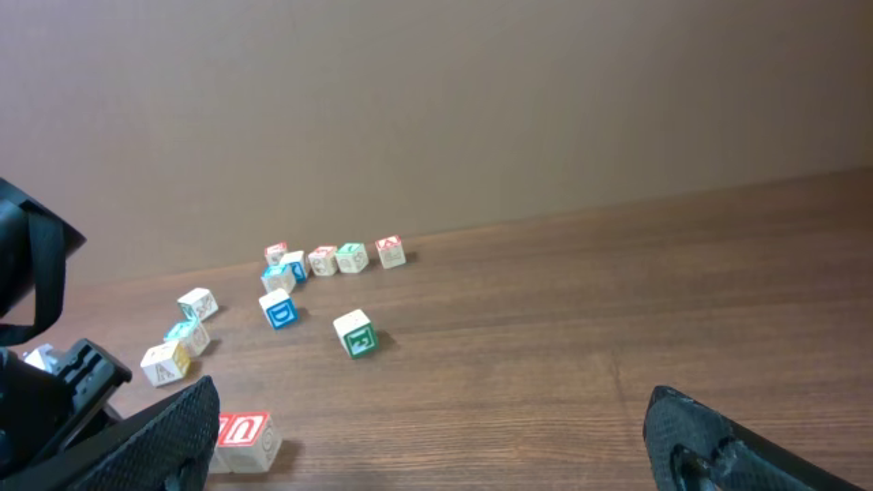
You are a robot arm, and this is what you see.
How far must the jaws travel forward to reach the level of the pale cube located at (165, 362) (inches)? Leave out the unit. Answer: 10.8
How far off is the arch-letter cube located at (352, 326) from the hand's fingertips (inches)? Leave out the unit. Answer: 13.1
Determine whether the pale cube located at (165, 362) is positioned to the right of the gripper in the frame. Answer yes or no. Answer: no
